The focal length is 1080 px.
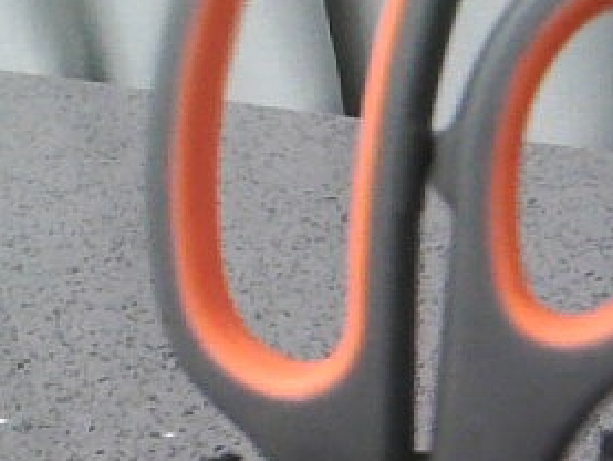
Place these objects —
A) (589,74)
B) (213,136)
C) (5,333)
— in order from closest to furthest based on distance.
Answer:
(213,136) → (5,333) → (589,74)

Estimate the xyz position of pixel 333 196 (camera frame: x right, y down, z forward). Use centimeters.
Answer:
(1.0, -1.4, 42.7)

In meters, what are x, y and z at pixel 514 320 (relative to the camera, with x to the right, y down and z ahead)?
(0.020, 0.009, 0.103)

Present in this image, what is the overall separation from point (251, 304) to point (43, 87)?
0.781 feet

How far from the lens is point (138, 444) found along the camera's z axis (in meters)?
0.318

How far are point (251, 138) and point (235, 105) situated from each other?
0.124 ft

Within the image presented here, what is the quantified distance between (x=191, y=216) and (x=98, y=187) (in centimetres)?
32.9

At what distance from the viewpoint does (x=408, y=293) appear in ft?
0.361

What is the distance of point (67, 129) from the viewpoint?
0.514 meters

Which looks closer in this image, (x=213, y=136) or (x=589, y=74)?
(x=213, y=136)

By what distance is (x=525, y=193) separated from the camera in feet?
1.351

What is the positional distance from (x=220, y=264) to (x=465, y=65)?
12.83 inches

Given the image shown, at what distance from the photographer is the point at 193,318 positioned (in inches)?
5.14

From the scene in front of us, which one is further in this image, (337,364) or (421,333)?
(421,333)

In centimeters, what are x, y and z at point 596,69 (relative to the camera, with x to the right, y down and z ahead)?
(11.7, -6.5, 42.8)

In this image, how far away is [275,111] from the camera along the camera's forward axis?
49.9 cm

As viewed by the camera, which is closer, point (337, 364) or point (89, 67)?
point (337, 364)

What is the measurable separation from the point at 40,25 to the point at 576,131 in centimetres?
29.0

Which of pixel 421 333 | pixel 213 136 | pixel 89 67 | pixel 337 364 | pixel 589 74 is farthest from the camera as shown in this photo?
pixel 89 67

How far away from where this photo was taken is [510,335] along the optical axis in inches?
4.04

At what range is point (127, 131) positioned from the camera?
1.648 ft

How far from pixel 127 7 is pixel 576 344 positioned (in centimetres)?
49.5

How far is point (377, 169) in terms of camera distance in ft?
0.359
